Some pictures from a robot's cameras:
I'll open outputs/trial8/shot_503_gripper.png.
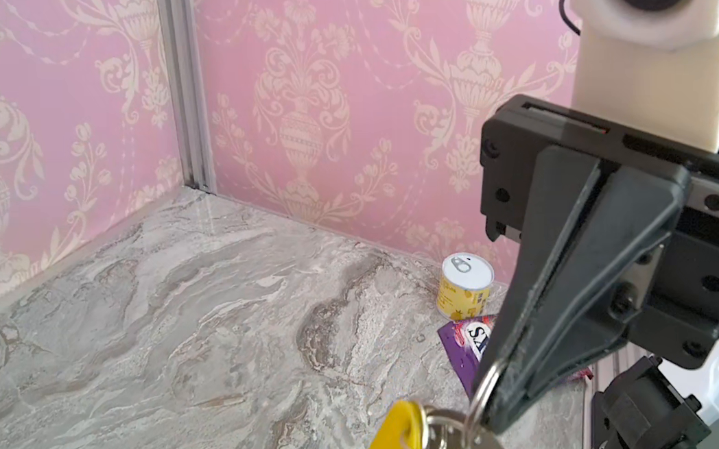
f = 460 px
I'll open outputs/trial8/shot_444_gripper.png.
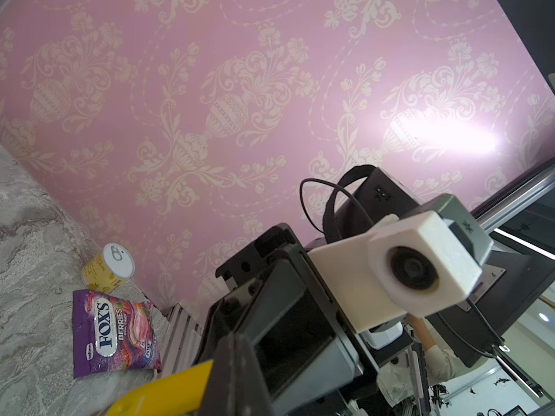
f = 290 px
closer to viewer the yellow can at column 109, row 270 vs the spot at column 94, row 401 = spot at column 94, row 401
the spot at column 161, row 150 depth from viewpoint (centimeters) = 62.7
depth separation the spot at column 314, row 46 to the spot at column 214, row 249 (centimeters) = 10.5
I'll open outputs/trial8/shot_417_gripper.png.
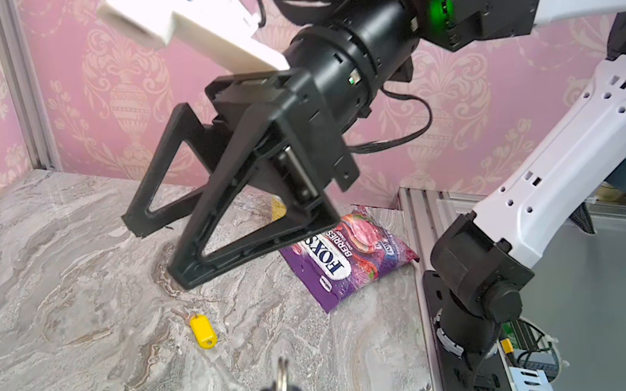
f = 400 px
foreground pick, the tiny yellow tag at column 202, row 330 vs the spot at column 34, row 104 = tiny yellow tag at column 202, row 330
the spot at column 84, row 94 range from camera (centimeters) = 72.8
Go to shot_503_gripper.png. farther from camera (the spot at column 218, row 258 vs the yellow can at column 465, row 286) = spot at column 218, row 258
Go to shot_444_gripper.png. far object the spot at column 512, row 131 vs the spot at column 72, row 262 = spot at column 512, row 131
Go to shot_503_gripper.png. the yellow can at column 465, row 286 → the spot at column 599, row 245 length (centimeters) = 50.5
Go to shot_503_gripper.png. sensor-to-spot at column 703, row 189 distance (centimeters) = 12.7
